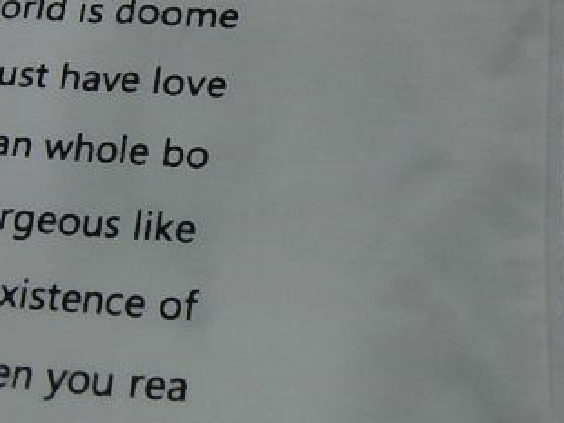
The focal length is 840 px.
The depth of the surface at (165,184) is ten inches.
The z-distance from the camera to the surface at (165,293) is ten inches.
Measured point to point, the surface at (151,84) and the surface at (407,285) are four inches apart.
